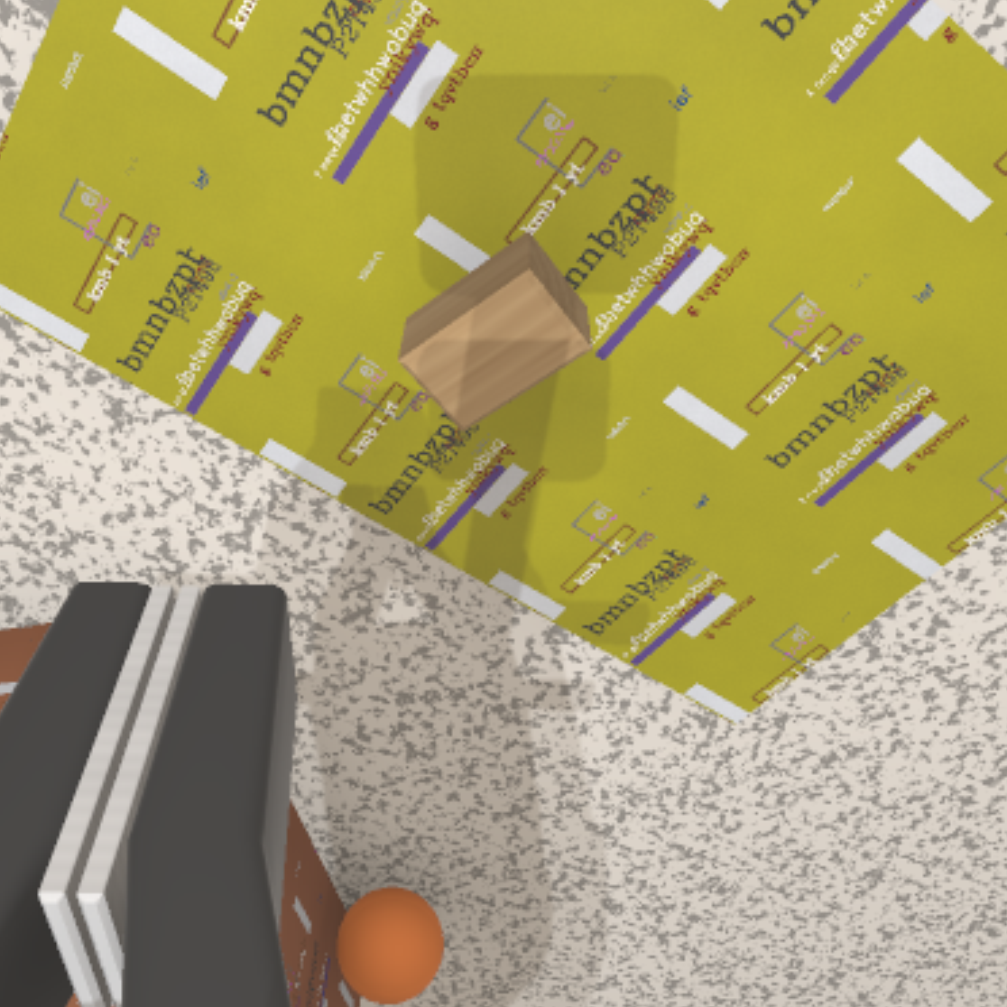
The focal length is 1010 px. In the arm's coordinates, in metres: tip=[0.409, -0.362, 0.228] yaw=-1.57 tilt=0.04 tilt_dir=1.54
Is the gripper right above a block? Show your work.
Block: at (496, 334)
Spot straight below the gripper: (365, 172)
Gap right in the picture ≈ 0.029 m
Gap up in the picture ≈ -0.024 m
Picture right, in the arm's axes = (cos(yaw), sin(yaw)) = (cos(-1.57), sin(-1.57)) = (0.001, -1.000)
Picture up, in the arm's axes = (-sin(yaw), cos(yaw)) = (1.000, 0.001)
Move = gap right × picture right + gap up × picture up = 0.029 × (0.001, -1.000) + (-0.024) × (1.000, 0.001) = (-0.024, -0.029) m
Target = tip + move = (0.409, -0.362) + (-0.024, -0.029) = (0.385, -0.391) m
Distance to move = √((-0.024)² + (-0.029)²) = 0.038 m
Lined up (within 0.02 m)? 0.038 ≥ 0.02, so no
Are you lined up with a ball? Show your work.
Ball: at (391, 946)
Spot straight below the gripper: (365, 172)
Gap right in the picture ≈ 0.003 m
Gap up in the picture ≈ -0.272 m
Picture right, in the arm's axes = (cos(yaw), sin(yaw)) = (cos(-1.57), sin(-1.57)) = (0.001, -1.000)
Picture up, in the arm's axes = (-sin(yaw), cos(yaw)) = (1.000, 0.001)
Move = gap right × picture right + gap up × picture up = 0.003 × (0.001, -1.000) + (-0.272) × (1.000, 0.001) = (-0.272, -0.003) m
Target = tip + move = (0.409, -0.362) + (-0.272, -0.003) = (0.137, -0.365) m
Distance to move = √((-0.272)² + (-0.003)²) = 0.272 m
Lined up (within 0.02 m)? 0.272 ≥ 0.02, so no
